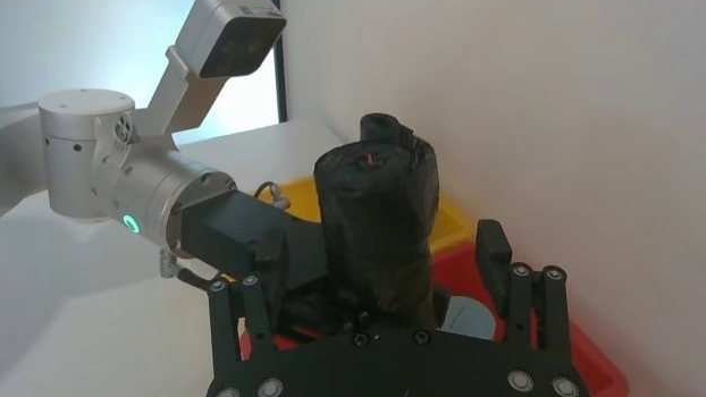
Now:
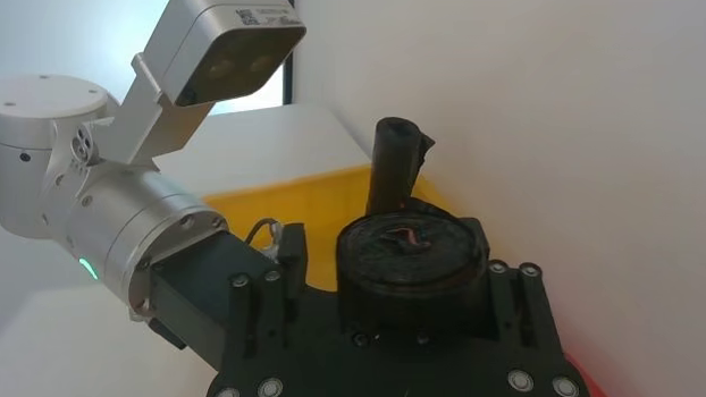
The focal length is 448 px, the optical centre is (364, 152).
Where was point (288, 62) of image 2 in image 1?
[281, 84]
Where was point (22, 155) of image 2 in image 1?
[75, 146]
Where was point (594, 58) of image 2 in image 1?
[532, 40]
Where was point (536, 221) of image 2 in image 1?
[505, 188]
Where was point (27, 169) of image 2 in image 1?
[79, 157]
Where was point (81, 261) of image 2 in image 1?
[125, 219]
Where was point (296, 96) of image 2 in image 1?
[291, 114]
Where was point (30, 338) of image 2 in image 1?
[71, 328]
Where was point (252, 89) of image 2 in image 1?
[251, 68]
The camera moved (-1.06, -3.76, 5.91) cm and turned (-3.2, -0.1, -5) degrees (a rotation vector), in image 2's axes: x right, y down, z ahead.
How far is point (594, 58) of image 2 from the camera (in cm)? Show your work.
Same point in image 1: (532, 40)
Lens distortion: small
Corrected for the turn = (532, 40) rotated by (3.2, 0.1, 5) degrees = (546, 28)
Disparity in x = 546 - 594 = -48 px
Pixels from centre = 546 - 364 = 182 px
Depth = (focal length · move right - pixels from centre · move ahead) / disparity = (448 · (-1.06) - 182 · 5.91) / (-48) = (-474.88 - 1075.62) / (-48) = -1550.5 / (-48) = 32.3 cm
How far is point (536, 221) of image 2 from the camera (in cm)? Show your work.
Same point in image 1: (505, 188)
Lens distortion: small
Corrected for the turn = (505, 188) rotated by (3.2, 0.1, 5) degrees = (503, 175)
Disparity in y = 175 - 221 = -46 px
Pixels from centre = 175 - 152 = 23 px
Depth = (focal length · move down - pixels from centre · move ahead) / disparity = (448 · (-3.76) - 23 · 5.91) / (-46) = (-1684.48 - 135.93) / (-46) = -1820.41 / (-46) = 39.6 cm
